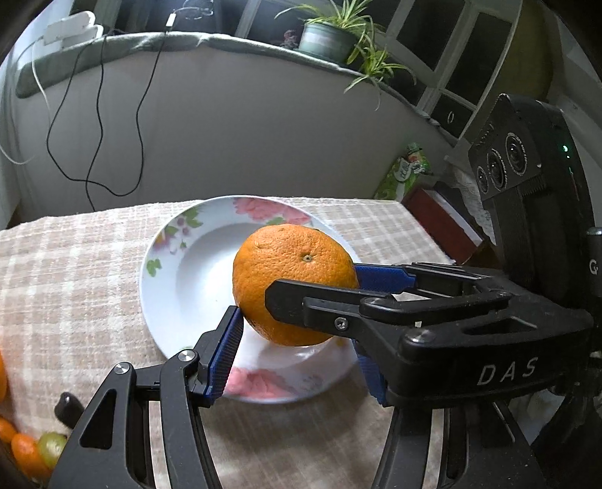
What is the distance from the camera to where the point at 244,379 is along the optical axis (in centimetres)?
11.4

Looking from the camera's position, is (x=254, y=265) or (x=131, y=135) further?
(x=131, y=135)

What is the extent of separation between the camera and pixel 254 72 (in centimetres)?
37.6

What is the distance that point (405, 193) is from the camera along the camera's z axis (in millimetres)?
788

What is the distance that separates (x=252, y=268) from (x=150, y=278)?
3.07 inches

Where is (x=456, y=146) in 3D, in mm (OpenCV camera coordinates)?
(720, -456, 833)

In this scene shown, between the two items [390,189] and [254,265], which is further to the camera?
[390,189]

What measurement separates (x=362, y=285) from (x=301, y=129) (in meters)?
0.50

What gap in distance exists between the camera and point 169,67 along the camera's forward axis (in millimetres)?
283

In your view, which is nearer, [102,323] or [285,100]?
[102,323]

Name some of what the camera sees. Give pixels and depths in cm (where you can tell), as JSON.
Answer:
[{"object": "table", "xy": [66, 285]}, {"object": "white floral plate", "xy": [180, 248], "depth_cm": 16.3}, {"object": "green grape", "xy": [50, 447]}, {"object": "red box", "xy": [440, 221], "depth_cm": 73.1}, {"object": "large orange", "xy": [289, 274]}, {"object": "dark fruit", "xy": [67, 408]}]

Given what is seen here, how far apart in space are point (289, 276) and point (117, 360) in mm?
136

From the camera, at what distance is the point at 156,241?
147 millimetres

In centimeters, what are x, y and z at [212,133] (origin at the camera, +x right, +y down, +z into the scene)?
(-19.2, -24.3, 44.1)

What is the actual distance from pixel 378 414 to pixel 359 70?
2.236ft

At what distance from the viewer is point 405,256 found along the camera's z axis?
305 mm

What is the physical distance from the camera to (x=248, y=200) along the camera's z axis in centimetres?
21.7

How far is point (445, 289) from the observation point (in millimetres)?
119
